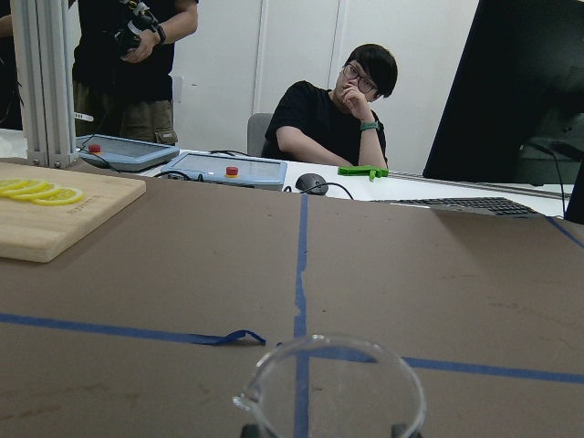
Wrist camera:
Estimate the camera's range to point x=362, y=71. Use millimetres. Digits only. 1517
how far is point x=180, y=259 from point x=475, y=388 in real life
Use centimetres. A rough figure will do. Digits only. 29
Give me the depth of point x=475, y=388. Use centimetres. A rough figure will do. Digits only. 30
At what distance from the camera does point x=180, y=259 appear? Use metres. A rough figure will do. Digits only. 0.43
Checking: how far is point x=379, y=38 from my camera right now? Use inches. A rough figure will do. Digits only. 93
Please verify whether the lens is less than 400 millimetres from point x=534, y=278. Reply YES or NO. NO
